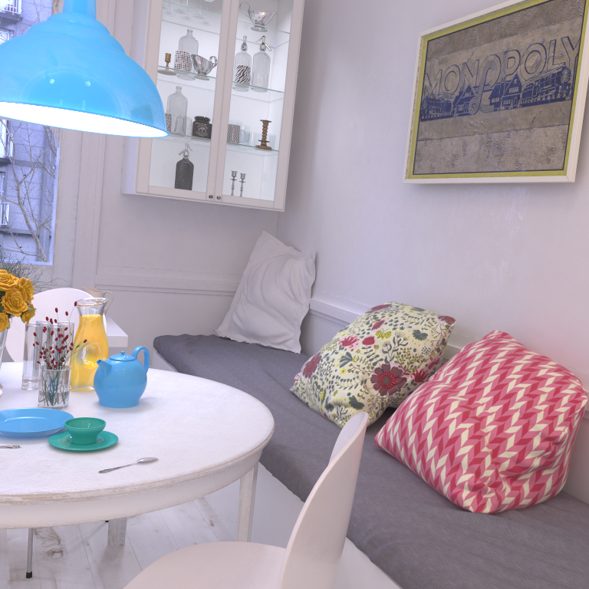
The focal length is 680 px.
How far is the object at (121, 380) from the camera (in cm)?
189.8
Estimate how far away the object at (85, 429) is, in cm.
155.2
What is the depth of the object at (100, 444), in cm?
155.4
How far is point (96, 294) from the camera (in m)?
3.189
